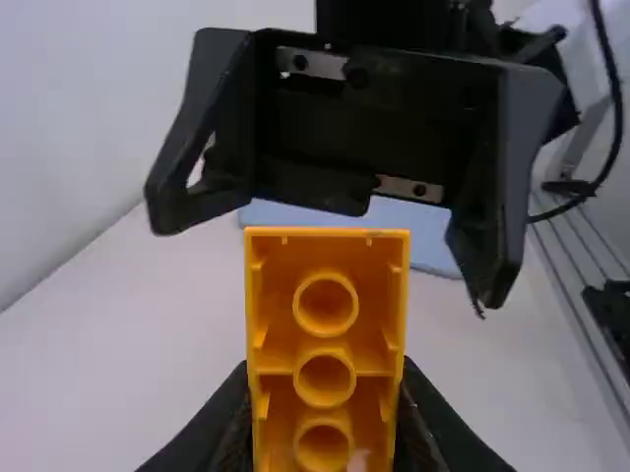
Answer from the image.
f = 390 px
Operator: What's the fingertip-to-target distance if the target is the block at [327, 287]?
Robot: 1.1 inches
